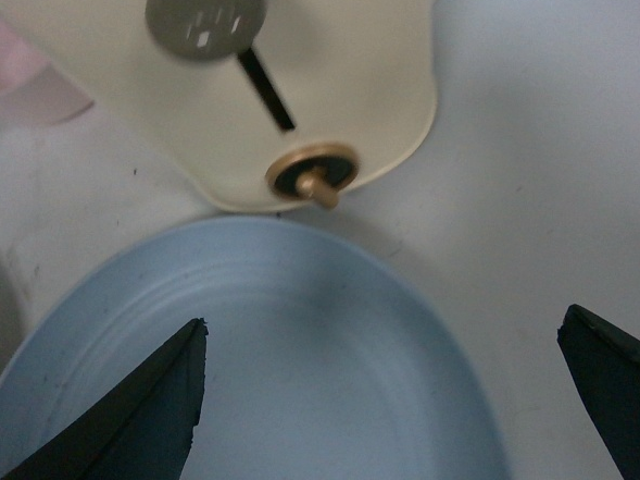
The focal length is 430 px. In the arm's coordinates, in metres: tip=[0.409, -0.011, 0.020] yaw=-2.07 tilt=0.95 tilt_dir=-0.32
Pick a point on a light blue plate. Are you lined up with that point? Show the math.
Light blue plate: pixel (337, 379)
Where the gripper would land if lowered vertically: (395, 360)
Gap right in the image ≈ -0.026 m
Gap up in the image ≈ -0.007 m
Image right, in the arm's axes = (cos(yaw), sin(yaw)) = (cos(-2.07), sin(-2.07)) = (-0.479, -0.878)
Image up, in the arm's axes = (-sin(yaw), cos(yaw)) = (0.878, -0.479)
Move = gap right · image right + gap up · image up = -0.026 · (-0.479, -0.878) + (-0.007) · (0.878, -0.479) = (0.006, 0.026) m
Target = tip + move = (0.409, -0.011) + (0.006, 0.026) = (0.415, 0.015) m
Distance to move = √(0.006² + 0.026²) = 0.027 m
Lined up (within 0.02 m)? 0.027 ≥ 0.02, so no
